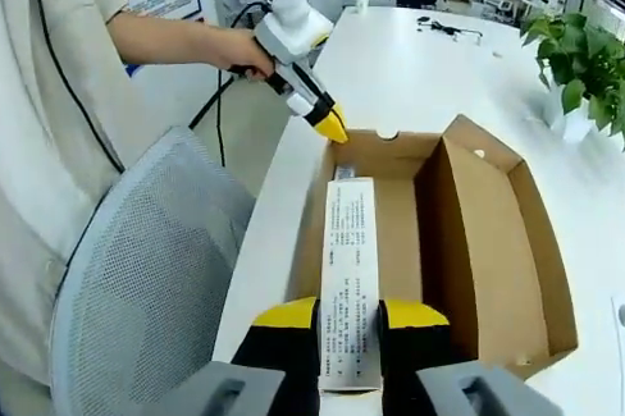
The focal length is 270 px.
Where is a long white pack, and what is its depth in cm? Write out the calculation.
Location: (350, 251)
Edges: (320, 284), (378, 284)
Span in the image = 378 - 320 = 58 px
Real span ≈ 2.7 cm
Depth = focal length * real span / span in the image = 270 * 2.7 / 58 = 12.6 cm
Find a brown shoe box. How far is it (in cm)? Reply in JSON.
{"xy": [491, 225], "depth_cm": 27.9}
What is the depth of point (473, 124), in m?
0.337
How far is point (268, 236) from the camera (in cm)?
34.9
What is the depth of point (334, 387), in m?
0.088
